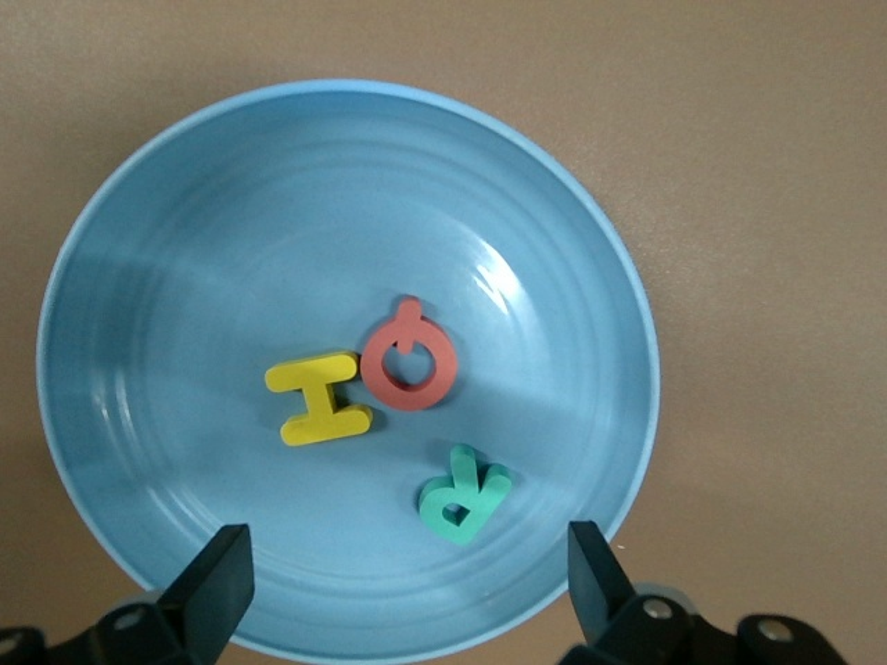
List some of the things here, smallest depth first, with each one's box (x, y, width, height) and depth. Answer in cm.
blue plate: [37, 80, 623, 584]; 17.7 cm
red letter: [360, 296, 97, 114]; 18.0 cm
yellow letter: [265, 352, 108, 94]; 18.4 cm

